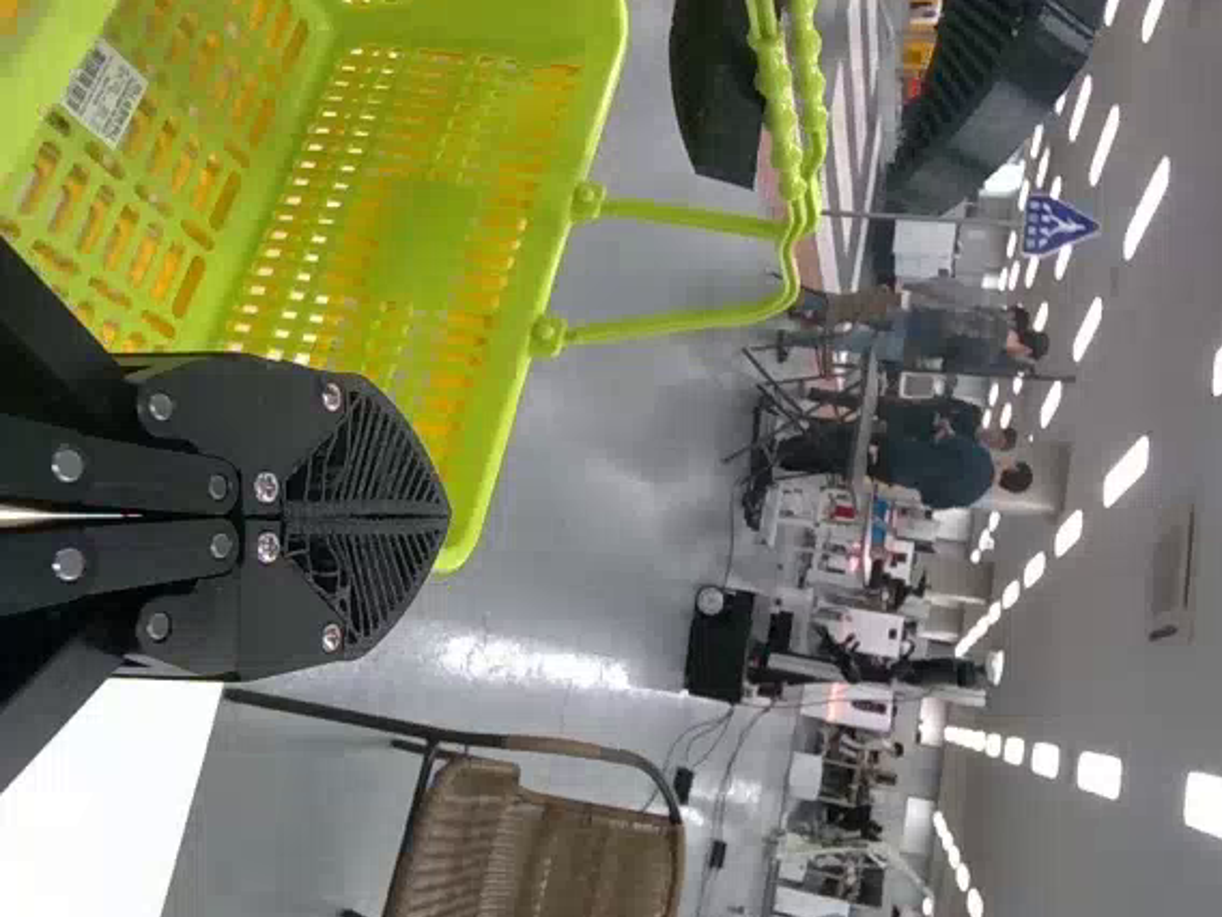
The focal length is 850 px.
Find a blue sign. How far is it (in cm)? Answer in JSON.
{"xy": [1055, 227], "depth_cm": 567.2}
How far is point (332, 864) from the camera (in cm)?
180.7
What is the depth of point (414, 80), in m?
0.48
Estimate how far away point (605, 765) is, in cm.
349.7
